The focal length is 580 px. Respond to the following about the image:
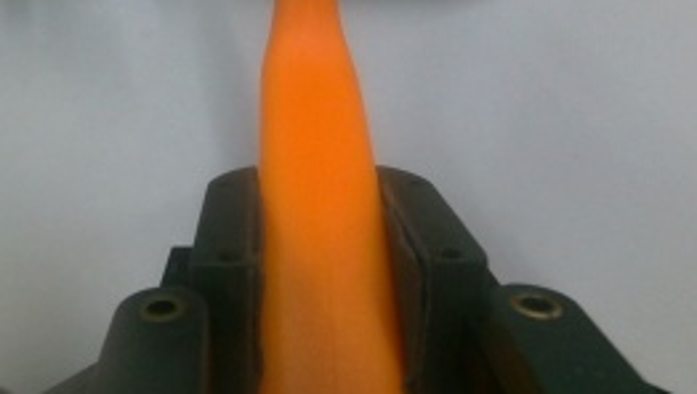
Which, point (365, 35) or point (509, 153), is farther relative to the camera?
point (365, 35)

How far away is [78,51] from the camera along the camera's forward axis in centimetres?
23.4

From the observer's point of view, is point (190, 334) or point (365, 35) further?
point (365, 35)

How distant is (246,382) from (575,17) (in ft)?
0.74

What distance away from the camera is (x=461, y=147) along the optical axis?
0.668 feet

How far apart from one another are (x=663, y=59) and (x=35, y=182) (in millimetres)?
235

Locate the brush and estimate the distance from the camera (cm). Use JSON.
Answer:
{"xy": [320, 264], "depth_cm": 8.5}

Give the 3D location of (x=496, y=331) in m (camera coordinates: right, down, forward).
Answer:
(0.017, 0.015, 0.070)

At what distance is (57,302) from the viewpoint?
0.531 ft

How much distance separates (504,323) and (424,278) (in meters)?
0.01

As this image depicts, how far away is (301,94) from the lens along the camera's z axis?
92mm

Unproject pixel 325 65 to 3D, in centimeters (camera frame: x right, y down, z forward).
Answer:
(-0.4, -2.2, 9.5)

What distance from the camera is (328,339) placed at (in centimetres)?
7.9

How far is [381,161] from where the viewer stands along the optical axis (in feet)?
0.66

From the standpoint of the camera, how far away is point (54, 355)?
0.499 ft

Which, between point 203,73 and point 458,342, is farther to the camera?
point 203,73

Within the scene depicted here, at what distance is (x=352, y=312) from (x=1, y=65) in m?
0.22

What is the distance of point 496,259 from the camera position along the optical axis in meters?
0.18
